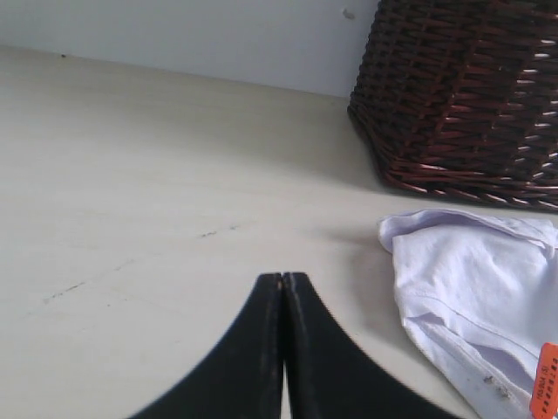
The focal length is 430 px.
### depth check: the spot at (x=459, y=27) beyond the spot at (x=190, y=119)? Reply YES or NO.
NO

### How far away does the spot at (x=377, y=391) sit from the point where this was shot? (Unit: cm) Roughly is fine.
6

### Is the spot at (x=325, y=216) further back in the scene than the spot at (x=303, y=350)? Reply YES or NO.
YES

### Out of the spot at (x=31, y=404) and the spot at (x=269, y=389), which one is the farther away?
spot at (x=31, y=404)

